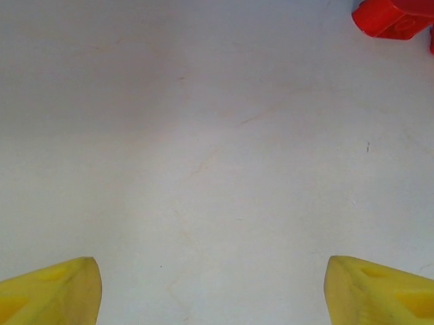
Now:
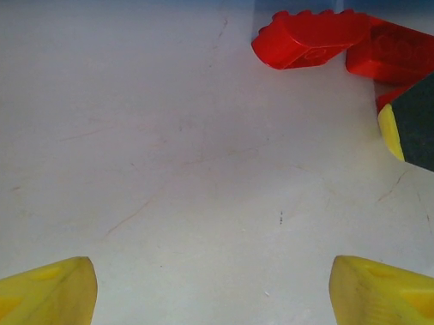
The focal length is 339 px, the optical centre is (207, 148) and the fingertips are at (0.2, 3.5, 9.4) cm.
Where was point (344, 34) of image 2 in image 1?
[432, 9]
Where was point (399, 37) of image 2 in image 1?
out of view
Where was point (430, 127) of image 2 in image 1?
out of view
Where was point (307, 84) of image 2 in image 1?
[394, 55]
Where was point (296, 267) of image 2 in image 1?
[378, 188]
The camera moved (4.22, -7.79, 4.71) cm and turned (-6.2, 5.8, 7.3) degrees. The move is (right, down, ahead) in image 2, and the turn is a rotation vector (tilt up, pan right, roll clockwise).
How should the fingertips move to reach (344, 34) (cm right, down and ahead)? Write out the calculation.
Match in image 1: (432, 9)
Lens distortion: small
Corrected for the turn = (432, 9) rotated by (6.2, -5.8, -7.3) degrees = (375, -52)
Shift in y = -52 - 34 = -86 px
Pixels from centre = -52 - 148 = -200 px
Depth = (focal length × move down - pixels from centre × move ahead) / shift = (339 × (-7.79) - (-200) × 4.71) / (-86) = (-2640.81 - (-942)) / (-86) = -1698.81 / (-86) = 19.8 cm
Right of the camera = (x - centre x) × depth / focal length = (344 - 207) × 19.8 / 339 = 8.0 cm
Down from the camera = (y - centre y) × depth / focal length = (34 - 148) × 19.8 / 339 = -6.7 cm
Offset = (right, down, depth) - fingertips = (8.0, -6.7, 19.8) - (0.2, 3.5, 9.4) = (7.8, -10.2, 10.4) cm
Would the fingertips close on that exact spot? no
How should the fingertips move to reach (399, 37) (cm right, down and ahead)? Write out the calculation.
Match in image 1: out of view, so can't triangulate
Depth ≈ 22.0 cm
Right of the camera ≈ 12.6 cm
Down from the camera ≈ -7.3 cm
Offset = (right, down, depth) - fingertips = (12.6, -7.3, 22.0) - (0.2, 3.5, 9.4) = (12.4, -10.8, 12.6) cm
Would the fingertips close on that exact spot? no
